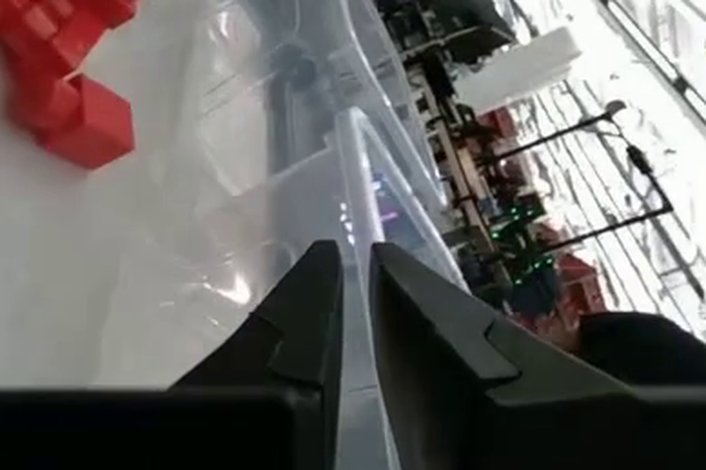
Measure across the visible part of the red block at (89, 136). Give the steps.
True size ~ 4.3 cm
Edge pixels: (75, 163), (113, 92)
Size in the image = sqrt((113 - 75)**2 + (163 - 92)**2) = 81 px
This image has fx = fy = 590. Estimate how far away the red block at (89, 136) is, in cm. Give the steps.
Distance from the camera = focal length * true size / size in the image = 590 * 4.3 / 81 = 31.3 cm
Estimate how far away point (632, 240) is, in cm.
415.8
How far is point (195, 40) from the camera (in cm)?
54.2
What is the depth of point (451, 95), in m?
3.720
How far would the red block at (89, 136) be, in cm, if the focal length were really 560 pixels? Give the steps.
Distance from the camera = focal length * true size / size in the image = 560 * 4.3 / 81 = 29.7 cm
